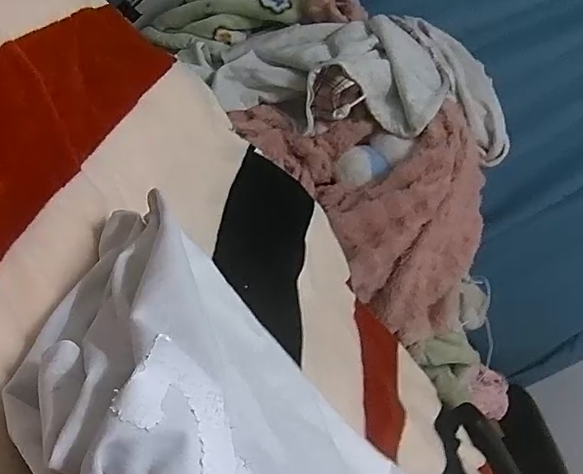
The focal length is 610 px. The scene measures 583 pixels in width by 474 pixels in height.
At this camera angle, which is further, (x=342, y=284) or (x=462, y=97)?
(x=462, y=97)

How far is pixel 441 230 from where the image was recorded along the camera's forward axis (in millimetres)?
1224

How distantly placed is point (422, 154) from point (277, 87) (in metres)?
0.31

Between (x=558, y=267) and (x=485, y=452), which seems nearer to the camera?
(x=485, y=452)

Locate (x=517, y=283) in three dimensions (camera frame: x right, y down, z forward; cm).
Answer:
(76.8, 12.6, 195.8)

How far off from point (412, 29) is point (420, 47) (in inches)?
3.99

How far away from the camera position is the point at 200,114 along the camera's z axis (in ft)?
1.75

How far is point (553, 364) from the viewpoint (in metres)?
2.10

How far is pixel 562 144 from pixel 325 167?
946 mm

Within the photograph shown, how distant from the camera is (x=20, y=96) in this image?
11.90 inches

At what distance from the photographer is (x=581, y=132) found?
1.72 m

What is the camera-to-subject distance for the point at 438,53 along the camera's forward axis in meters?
1.35

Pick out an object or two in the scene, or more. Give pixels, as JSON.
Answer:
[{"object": "white T-shirt", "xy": [178, 394]}]

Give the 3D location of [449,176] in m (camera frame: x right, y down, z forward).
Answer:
(0.315, -0.129, 1.182)

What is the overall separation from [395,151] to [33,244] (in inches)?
40.49

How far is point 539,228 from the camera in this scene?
1.86 m

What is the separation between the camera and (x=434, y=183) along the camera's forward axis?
117.1 centimetres

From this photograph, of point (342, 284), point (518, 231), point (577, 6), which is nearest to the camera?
point (342, 284)
